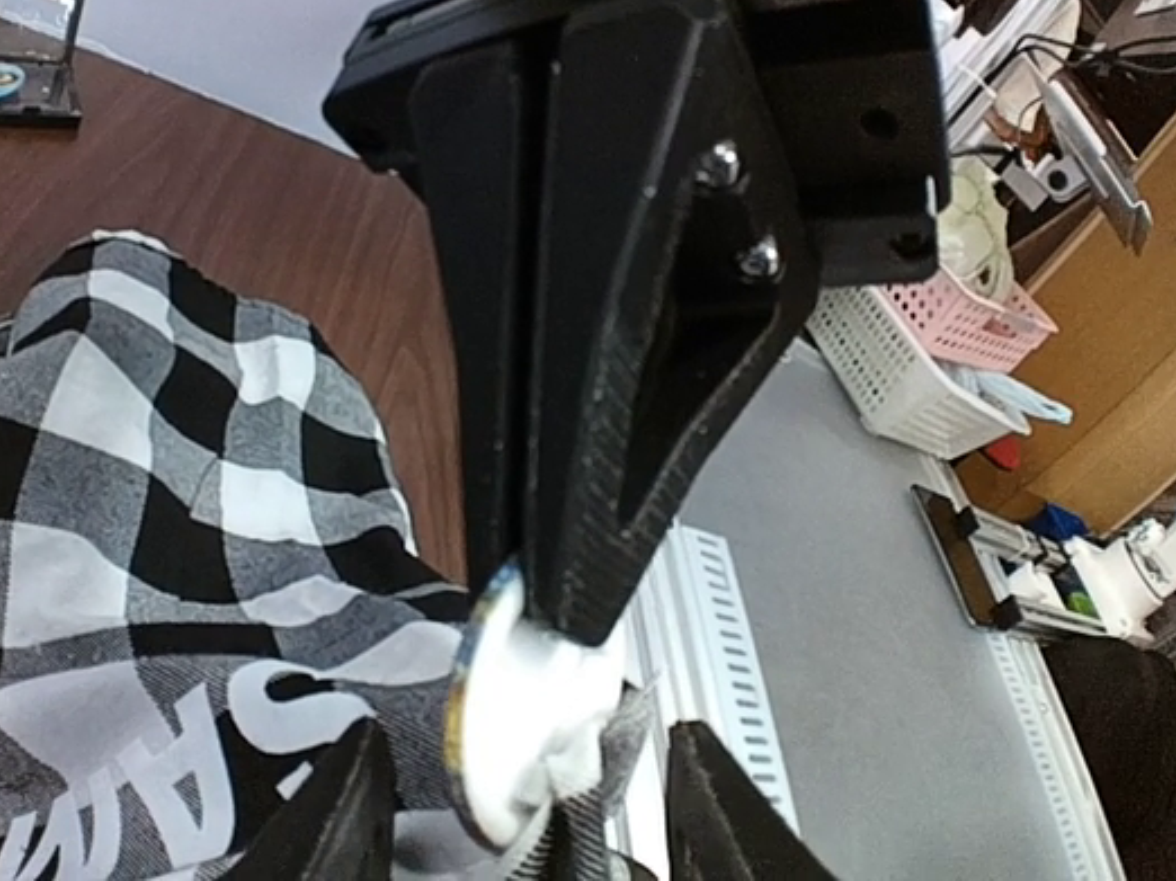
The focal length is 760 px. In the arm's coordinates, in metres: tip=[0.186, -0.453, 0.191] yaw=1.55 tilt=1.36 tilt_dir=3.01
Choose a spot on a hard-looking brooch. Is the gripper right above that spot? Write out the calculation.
Hard-looking brooch: pixel (487, 713)
Spot straight below the gripper: (529, 758)
Offset right in the image ≈ -0.015 m
Offset up in the image ≈ -0.003 m
Image right, in the arm's axes = (cos(yaw), sin(yaw)) = (cos(1.55), sin(1.55)) = (0.021, 1.000)
Image up, in the arm's axes = (-sin(yaw), cos(yaw)) = (-1.000, 0.021)
Move = offset right × image right + offset up × image up = -0.015 × (0.021, 1.000) + (-0.003) × (-1.000, 0.021) = (0.003, -0.015) m
Target = tip + move = (0.186, -0.453) + (0.003, -0.015) = (0.189, -0.468) m
Distance to move = √(0.003² + (-0.015)²) = 0.015 m
Lined up (within 0.02 m)? 0.015 < 0.02, so yes
